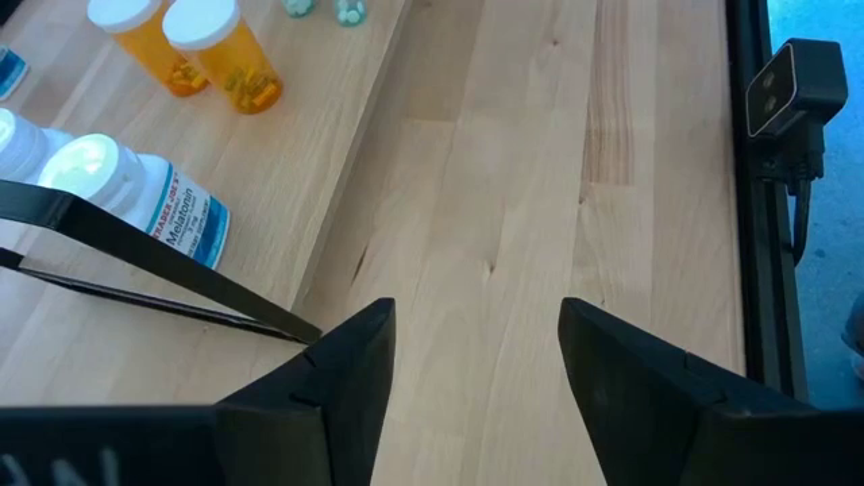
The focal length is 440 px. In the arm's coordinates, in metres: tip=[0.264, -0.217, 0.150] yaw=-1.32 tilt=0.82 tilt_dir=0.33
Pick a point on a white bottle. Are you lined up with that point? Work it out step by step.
White bottle: pixel (127, 181)
Going straight down, the gripper lands at: (478, 405)
Offset right in the picture ≈ -0.155 m
Offset up in the picture ≈ 0.084 m
Picture right, in the arm's axes = (cos(yaw), sin(yaw)) = (cos(-1.32), sin(-1.32)) = (0.248, -0.969)
Picture up, in the arm's axes = (-sin(yaw), cos(yaw)) = (0.969, 0.248)
Move = offset right · picture right + offset up · picture up = -0.155 · (0.248, -0.969) + 0.084 · (0.969, 0.248) = (0.043, 0.171) m
Target = tip + move = (0.264, -0.217) + (0.043, 0.171) = (0.307, -0.046) m
Distance to move = √(0.043² + 0.171²) = 0.176 m
Lined up (within 0.02 m)? 0.176 ≥ 0.02, so no
